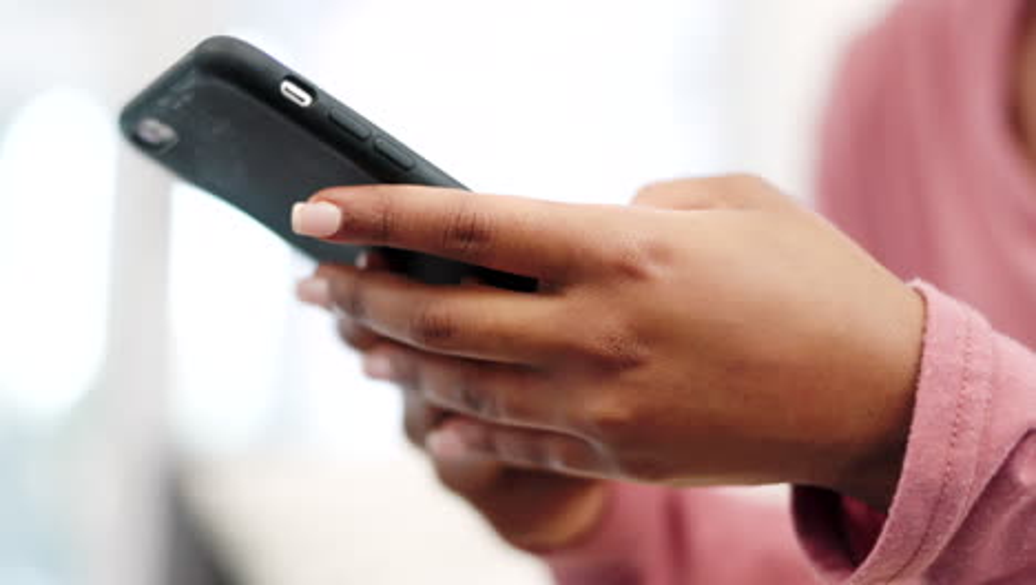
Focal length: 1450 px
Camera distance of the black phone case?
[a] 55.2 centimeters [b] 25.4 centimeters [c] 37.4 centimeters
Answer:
c
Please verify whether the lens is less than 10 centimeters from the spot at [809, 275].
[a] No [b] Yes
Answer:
a
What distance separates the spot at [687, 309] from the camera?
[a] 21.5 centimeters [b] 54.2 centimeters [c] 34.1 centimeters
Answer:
c
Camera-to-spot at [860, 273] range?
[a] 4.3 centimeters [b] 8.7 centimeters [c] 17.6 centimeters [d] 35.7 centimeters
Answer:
d
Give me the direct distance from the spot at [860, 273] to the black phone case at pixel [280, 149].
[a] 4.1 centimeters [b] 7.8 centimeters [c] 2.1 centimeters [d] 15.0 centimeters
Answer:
d
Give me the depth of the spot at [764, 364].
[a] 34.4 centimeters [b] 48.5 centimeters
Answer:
a
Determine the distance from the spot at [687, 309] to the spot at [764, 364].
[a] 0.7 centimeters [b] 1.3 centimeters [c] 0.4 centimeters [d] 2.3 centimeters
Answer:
d
